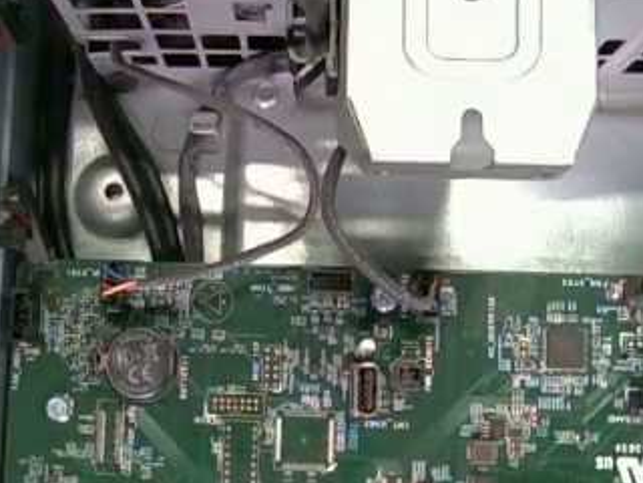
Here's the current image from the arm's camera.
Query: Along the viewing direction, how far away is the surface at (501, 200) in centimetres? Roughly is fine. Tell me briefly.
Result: Approximately 25 centimeters.
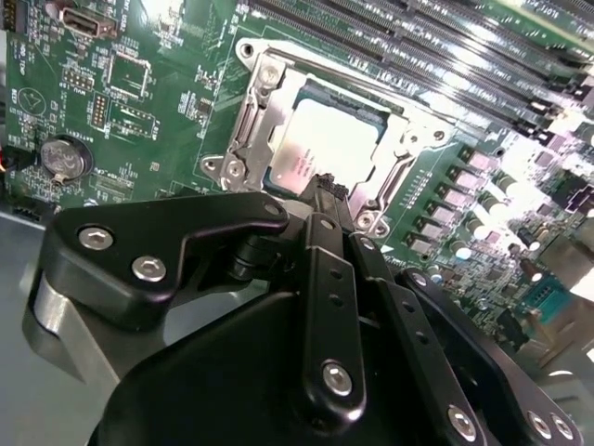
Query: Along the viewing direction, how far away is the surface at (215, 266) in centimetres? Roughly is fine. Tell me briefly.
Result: Approximately 11 centimeters.
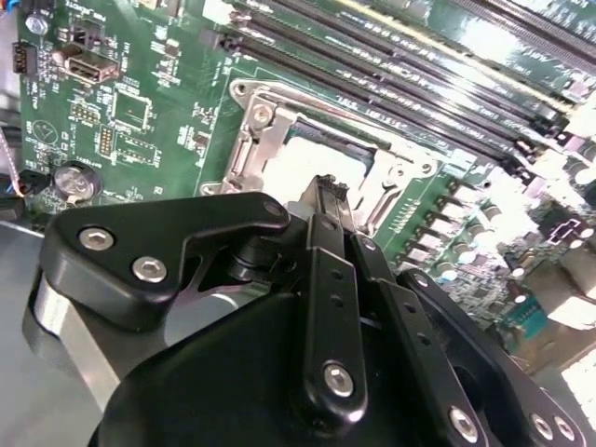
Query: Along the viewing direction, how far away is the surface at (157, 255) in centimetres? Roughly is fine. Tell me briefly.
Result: Approximately 8 centimeters.
